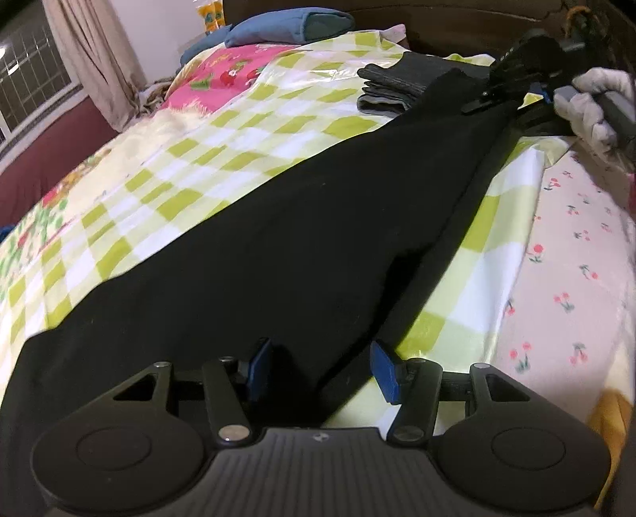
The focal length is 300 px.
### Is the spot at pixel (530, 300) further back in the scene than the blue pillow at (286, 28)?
no

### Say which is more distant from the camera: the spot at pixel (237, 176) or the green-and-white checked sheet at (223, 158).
the green-and-white checked sheet at (223, 158)

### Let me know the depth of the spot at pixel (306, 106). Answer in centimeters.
around 44.2 cm

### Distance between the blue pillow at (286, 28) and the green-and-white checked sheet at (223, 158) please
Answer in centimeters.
around 44.4 cm

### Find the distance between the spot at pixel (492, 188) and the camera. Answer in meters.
around 0.194 m

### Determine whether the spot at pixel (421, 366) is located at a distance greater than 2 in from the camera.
yes

